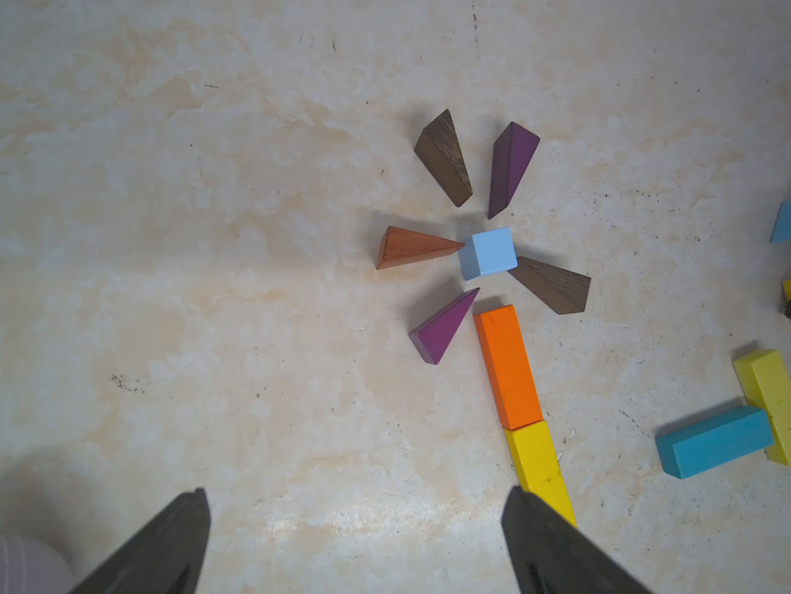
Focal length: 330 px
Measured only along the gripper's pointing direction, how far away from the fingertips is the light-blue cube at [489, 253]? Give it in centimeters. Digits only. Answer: 17.7
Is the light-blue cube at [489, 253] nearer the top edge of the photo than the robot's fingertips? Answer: yes
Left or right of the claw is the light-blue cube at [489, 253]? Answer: right
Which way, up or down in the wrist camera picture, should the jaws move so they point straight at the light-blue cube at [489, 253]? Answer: up
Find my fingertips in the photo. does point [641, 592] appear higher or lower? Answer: lower
